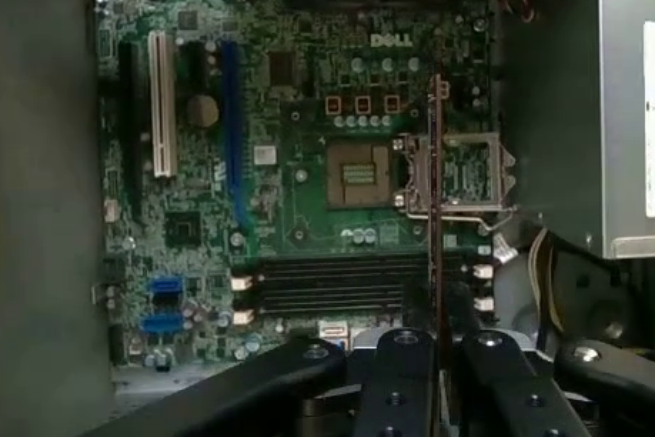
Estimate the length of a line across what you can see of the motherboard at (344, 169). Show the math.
True span ≈ 24.4 cm
Endpoints: (104, 173), (503, 168)
Span in the image = √((503 − 104)² + (173 − 168)²) = 399 px
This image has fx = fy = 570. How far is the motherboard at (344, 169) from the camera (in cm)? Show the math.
Distance from the camera = focal length × true span ÷ span in the image = 570 × 24.4 ÷ 399 = 34.9 cm
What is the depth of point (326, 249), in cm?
35.9
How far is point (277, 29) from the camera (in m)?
0.350
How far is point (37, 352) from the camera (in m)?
0.276
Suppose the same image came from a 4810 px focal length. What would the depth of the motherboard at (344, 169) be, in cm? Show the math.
Distance from the camera = focal length × true span ÷ span in the image = 4810 × 24.4 ÷ 399 = 294.1 cm
